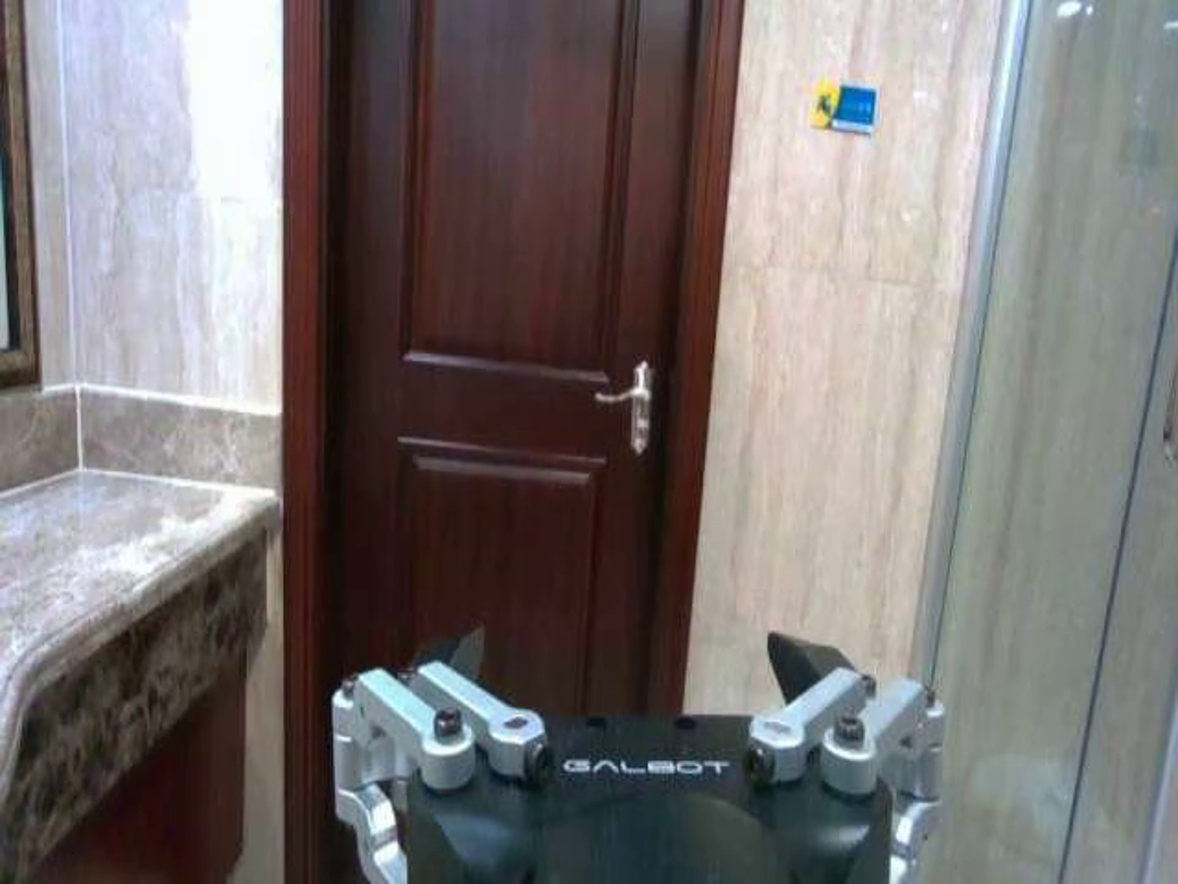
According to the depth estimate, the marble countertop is eighty-two centimetres from the camera.
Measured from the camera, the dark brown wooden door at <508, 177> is one hundred twenty-two centimetres away.
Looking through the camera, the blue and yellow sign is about one hundred fifteen centimetres away.
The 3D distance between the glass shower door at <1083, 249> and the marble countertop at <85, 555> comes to one hundred fifty-six centimetres.
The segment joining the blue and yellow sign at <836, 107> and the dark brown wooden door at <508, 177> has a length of sixty-five centimetres.
